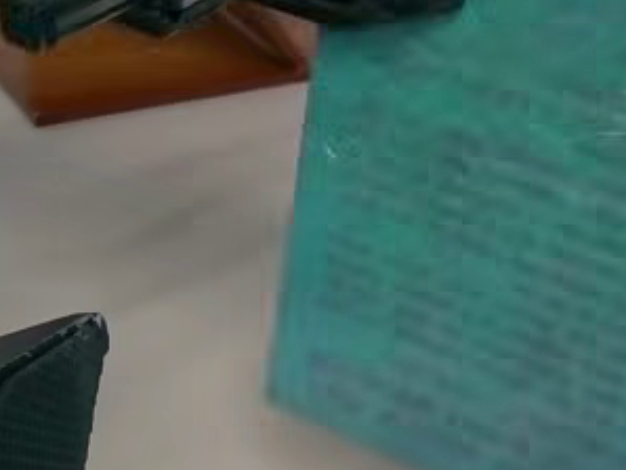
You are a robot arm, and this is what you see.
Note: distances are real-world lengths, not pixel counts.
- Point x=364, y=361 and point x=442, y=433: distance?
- about 3.2 centimetres
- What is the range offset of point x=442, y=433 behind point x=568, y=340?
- about 3.6 centimetres
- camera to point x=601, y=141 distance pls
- about 19.0 centimetres
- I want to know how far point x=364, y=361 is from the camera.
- about 24.8 centimetres
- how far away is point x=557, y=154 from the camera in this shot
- about 19.7 centimetres
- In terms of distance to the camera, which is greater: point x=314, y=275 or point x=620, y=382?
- point x=314, y=275
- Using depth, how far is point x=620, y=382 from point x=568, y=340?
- about 1.7 centimetres
